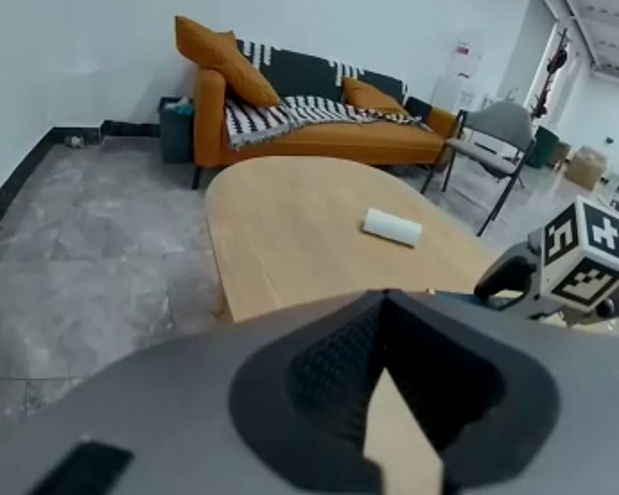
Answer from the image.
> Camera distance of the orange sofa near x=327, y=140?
1.26 m
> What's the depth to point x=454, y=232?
0.53 m
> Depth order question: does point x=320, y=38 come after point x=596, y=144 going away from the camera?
no
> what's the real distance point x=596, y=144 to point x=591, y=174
1.13 m
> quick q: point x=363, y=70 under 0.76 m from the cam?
no
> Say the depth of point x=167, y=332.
0.75 m
